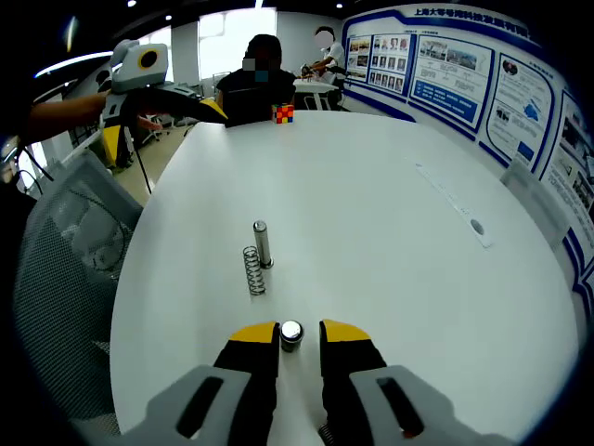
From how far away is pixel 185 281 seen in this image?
7.12 inches

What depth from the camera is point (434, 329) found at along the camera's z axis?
0.151m

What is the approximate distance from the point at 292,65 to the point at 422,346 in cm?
478.3

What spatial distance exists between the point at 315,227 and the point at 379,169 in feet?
0.717

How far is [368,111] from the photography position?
9.798 feet

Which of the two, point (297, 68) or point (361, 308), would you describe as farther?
point (297, 68)

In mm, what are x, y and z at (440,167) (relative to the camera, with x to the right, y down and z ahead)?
(388, -173, 422)

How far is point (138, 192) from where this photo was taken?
1.564 meters

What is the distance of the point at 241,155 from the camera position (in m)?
0.377

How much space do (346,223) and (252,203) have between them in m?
0.133

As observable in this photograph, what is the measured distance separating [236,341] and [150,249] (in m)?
0.210

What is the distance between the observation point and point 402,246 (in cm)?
22.7

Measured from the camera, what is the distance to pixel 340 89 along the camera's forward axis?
209.8 centimetres

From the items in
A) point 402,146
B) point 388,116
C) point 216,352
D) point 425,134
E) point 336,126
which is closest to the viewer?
point 216,352

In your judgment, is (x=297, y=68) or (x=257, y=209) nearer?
(x=257, y=209)

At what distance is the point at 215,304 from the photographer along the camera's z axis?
0.551 ft

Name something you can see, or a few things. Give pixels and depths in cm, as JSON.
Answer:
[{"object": "pin", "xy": [261, 243], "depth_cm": 17.4}]

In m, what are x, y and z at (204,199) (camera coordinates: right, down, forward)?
(-0.148, -0.047, 0.274)
